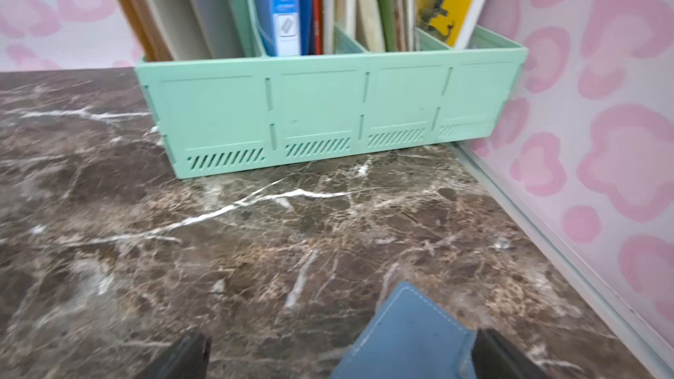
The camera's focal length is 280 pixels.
Prompt: how far in front of the tool tip is the blue case at (406, 369), along the approach
Response: 1.6 cm.

Prompt: Is the gripper to the left of the blue case at (406, 369) in the image? True or false?
Response: True.

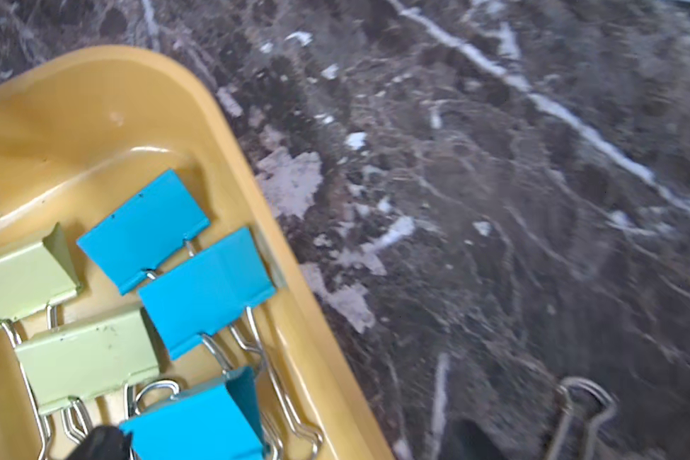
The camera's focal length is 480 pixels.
Prompt: how far in front of the tool tip is the teal clip at (197, 435), along the approach
Response: 5.7 cm.

Prompt: Is the gripper to the left of the teal clip at (197, 435) in the image? True or false?
Response: False.

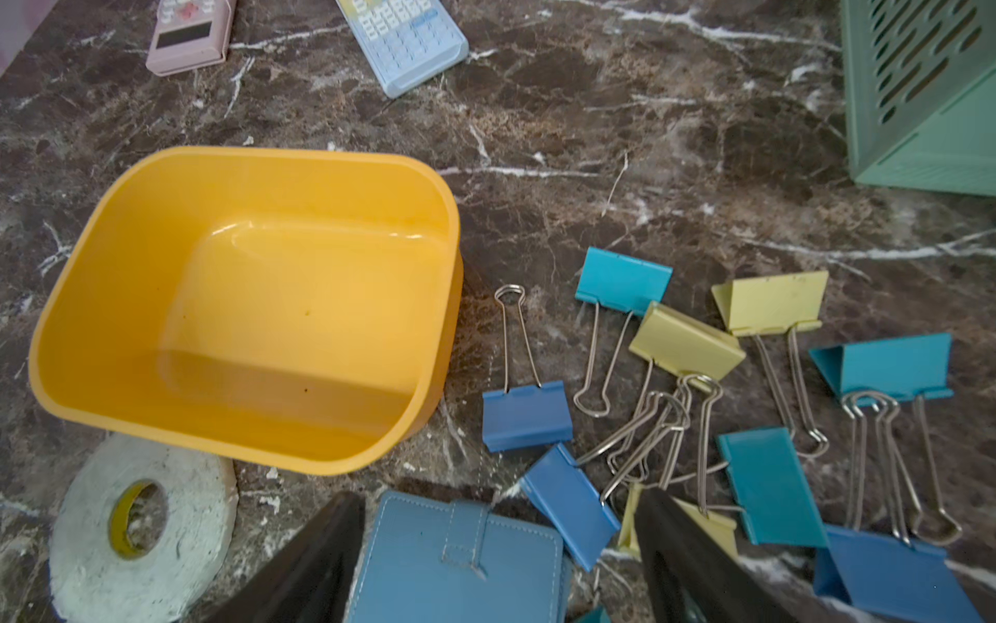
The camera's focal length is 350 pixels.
Prompt: how far in front of the tool tip is the binder clips at (688, 343), along the approach
Response: 10.5 cm.

Prompt: Is the gripper to the left of the binder clips at (688, 343) in the image? True or false?
Response: True.

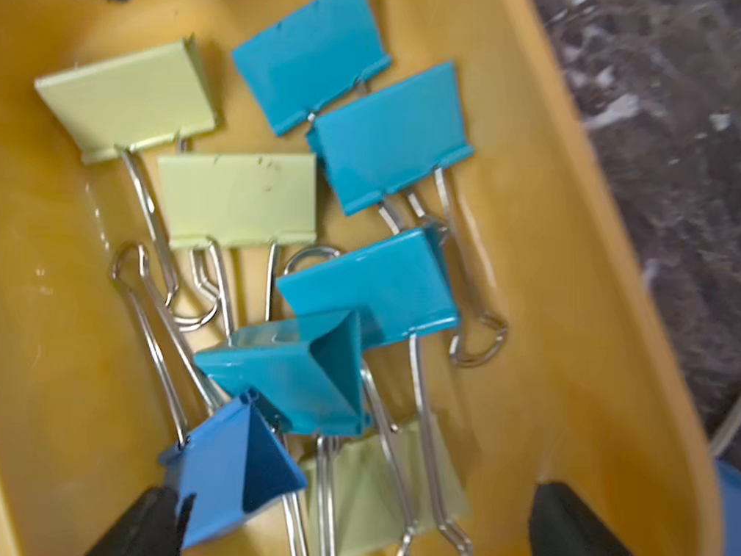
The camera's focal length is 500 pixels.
Prompt: how far in front of the tool tip is the storage box at (589, 265), along the approach
Response: 5.1 cm.

Prompt: Is the gripper to the left of the storage box at (589, 265) in the image? True or false?
Response: True.

